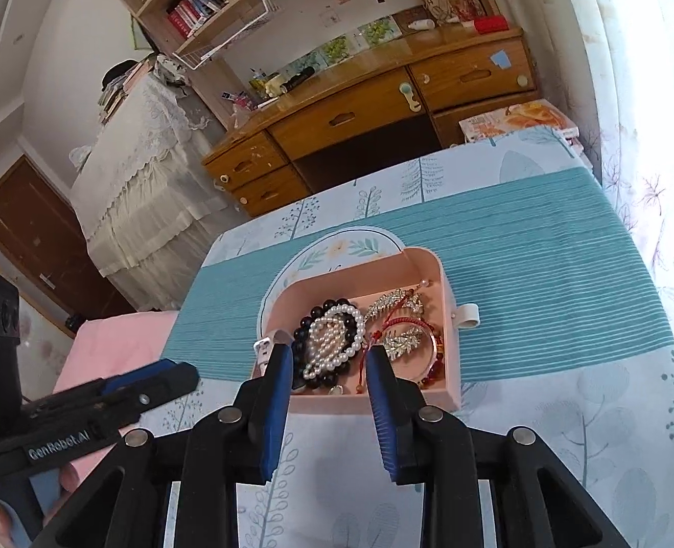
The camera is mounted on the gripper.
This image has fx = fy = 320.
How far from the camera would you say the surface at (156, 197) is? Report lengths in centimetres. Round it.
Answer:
roughly 135 cm
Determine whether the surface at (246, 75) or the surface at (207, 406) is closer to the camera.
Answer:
the surface at (207, 406)
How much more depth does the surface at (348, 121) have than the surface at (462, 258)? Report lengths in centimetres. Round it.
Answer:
roughly 65 cm
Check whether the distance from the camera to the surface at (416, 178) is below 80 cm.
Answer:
yes
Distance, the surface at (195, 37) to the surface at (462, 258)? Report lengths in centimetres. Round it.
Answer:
roughly 153 cm
